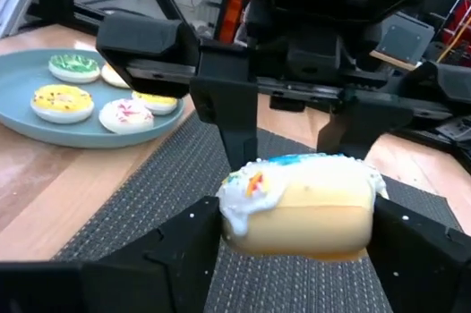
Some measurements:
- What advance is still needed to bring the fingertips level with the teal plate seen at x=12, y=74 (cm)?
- Approx. 19 cm.
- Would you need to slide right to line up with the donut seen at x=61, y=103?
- No
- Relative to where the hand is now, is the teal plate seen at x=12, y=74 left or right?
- From what I can see, left.
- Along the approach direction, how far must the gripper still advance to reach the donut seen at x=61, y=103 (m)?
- The donut seen at x=61, y=103: 0.16 m.
